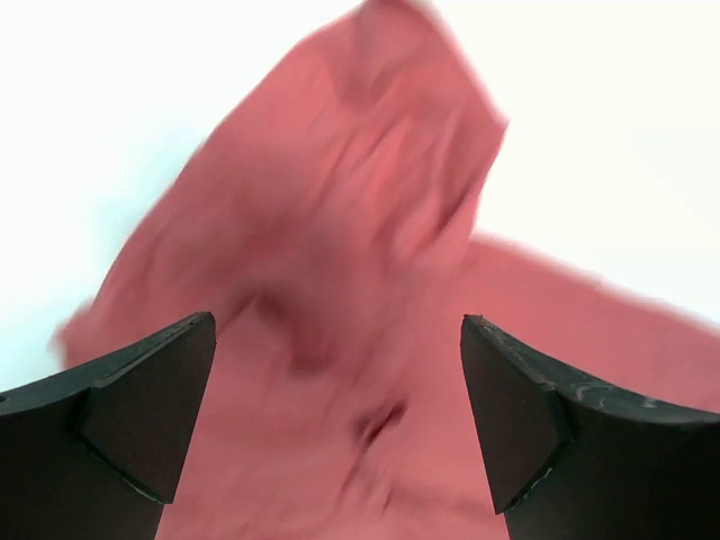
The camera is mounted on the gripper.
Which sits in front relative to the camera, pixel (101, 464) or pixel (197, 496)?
pixel (101, 464)
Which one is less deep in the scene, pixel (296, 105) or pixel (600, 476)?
pixel (600, 476)
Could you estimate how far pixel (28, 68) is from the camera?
270 mm
